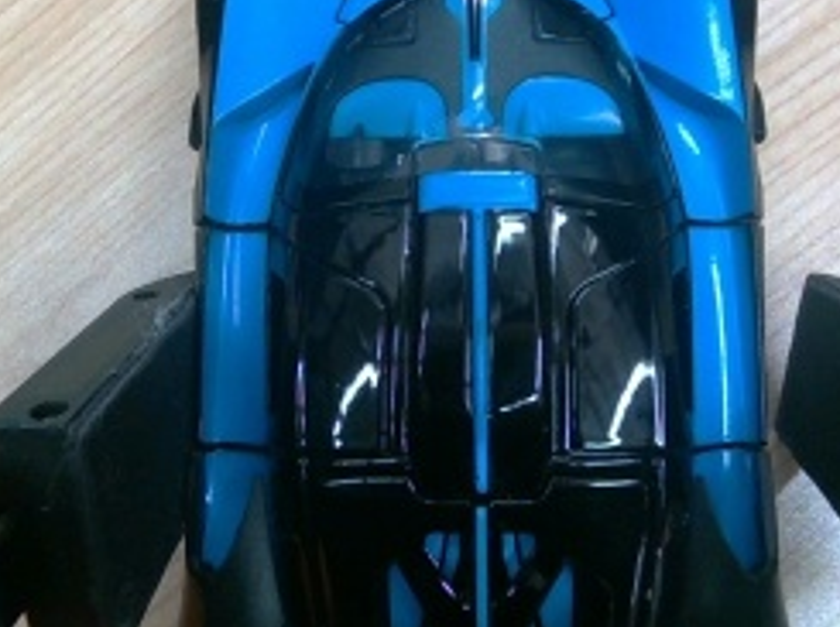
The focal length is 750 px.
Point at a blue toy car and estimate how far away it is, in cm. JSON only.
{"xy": [481, 529], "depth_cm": 6.7}
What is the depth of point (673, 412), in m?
0.072
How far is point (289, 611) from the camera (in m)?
0.069
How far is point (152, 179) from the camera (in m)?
0.110
